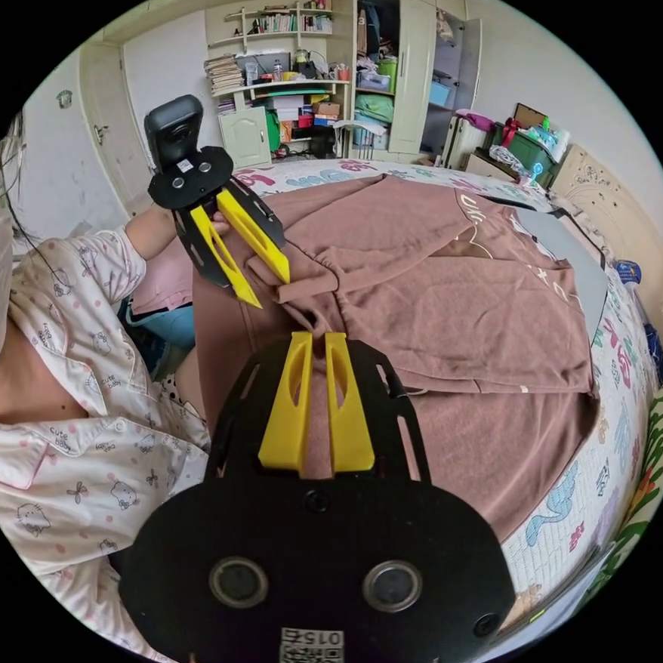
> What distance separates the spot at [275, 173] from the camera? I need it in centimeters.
About 58.0 cm.
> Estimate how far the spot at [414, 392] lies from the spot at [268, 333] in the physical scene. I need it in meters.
Somewhere around 0.175 m.
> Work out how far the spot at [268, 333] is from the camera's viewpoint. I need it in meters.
About 0.241 m from the camera.
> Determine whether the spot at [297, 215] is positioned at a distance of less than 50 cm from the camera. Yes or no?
Yes
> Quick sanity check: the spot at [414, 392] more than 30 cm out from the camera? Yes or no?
No
